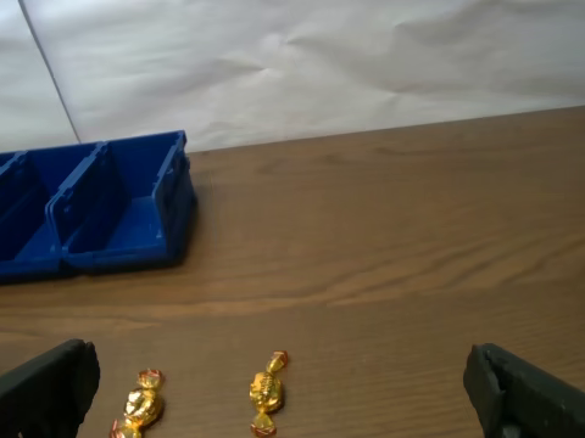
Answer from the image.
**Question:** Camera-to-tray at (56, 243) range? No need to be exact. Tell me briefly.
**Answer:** 0.35 m.

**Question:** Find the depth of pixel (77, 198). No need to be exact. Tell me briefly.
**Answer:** 0.38 m.

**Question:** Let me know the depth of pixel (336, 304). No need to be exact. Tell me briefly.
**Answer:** Looks like 0.32 m.

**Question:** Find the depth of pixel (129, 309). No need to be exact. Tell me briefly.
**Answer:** 0.34 m from the camera.

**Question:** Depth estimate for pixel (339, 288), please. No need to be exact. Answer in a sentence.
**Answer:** It's 0.34 m away.

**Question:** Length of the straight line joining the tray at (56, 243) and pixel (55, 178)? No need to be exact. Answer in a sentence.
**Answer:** I'd say 0.17 m.

